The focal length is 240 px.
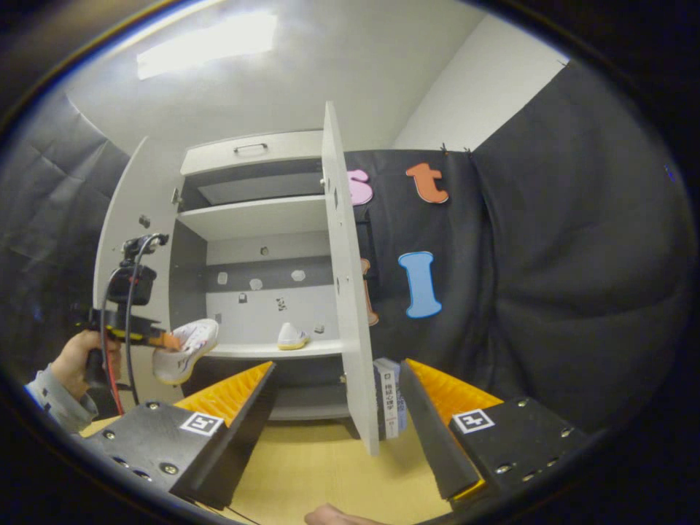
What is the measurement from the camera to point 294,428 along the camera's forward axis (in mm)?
510

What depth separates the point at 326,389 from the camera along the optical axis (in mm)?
615

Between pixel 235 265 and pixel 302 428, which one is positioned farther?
pixel 235 265

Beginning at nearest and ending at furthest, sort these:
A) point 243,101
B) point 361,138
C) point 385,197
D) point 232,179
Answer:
1. point 232,179
2. point 385,197
3. point 243,101
4. point 361,138

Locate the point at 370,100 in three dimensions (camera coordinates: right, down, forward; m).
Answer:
(0.223, -1.814, 1.762)

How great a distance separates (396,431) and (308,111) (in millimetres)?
2627

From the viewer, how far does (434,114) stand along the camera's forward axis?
1.53m

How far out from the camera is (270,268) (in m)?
0.80

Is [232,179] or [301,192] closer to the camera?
[232,179]

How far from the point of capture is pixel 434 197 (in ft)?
3.40

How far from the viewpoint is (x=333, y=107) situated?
408 mm

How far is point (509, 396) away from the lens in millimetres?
694

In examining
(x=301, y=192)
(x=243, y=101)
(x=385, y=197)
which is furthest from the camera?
(x=243, y=101)

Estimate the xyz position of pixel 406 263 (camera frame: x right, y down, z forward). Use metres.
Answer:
(0.240, 0.005, 0.965)

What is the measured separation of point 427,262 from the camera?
0.96 metres

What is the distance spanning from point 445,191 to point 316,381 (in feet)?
3.62

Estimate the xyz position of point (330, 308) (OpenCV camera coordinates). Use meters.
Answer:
(-0.066, 0.181, 0.785)

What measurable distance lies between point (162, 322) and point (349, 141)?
2.70 metres

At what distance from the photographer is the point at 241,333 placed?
0.72m

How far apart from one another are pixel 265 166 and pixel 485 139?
122.1cm

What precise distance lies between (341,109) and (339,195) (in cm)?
223.0

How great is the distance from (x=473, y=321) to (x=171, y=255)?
1182mm

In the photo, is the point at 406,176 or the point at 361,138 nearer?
the point at 406,176
